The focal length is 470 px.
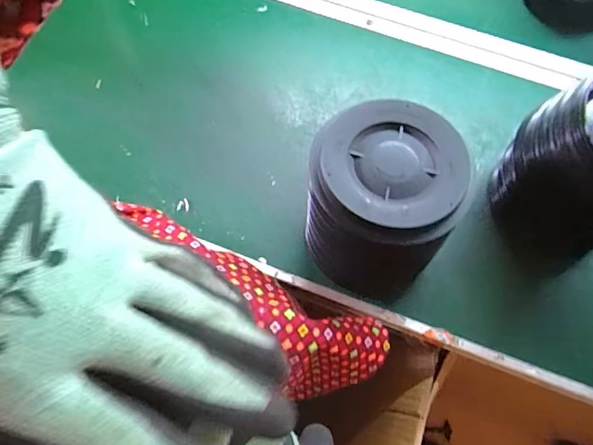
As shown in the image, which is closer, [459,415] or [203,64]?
[203,64]

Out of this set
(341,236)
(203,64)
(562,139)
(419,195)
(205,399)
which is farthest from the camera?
(203,64)

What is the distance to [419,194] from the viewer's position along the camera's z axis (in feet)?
1.106

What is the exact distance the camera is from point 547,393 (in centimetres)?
74.6

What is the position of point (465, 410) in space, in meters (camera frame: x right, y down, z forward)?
(0.292, 0.326, 0.809)

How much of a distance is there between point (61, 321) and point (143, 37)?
515 millimetres

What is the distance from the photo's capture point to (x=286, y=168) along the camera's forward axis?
0.492 m

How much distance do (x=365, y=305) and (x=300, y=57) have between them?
30.6 cm

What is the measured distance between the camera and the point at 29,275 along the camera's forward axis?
12.4cm

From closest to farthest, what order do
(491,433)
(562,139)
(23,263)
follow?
(23,263), (562,139), (491,433)

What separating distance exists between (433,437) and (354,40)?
61.1cm

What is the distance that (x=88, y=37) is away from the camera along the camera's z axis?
554 mm

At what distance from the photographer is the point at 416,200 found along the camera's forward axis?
334mm

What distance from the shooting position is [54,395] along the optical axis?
0.407 feet

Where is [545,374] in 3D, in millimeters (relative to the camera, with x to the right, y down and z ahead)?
(228, 139, 427)

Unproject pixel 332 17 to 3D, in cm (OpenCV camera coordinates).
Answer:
(4.6, -25.8, 58.9)

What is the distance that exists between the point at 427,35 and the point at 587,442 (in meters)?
0.638

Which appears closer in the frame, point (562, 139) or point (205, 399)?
point (205, 399)

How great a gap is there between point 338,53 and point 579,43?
1.053ft

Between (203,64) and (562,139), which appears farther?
(203,64)

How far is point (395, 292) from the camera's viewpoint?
17.70 inches

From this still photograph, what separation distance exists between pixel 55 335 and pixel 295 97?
0.450m

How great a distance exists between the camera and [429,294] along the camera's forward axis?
1.506 feet
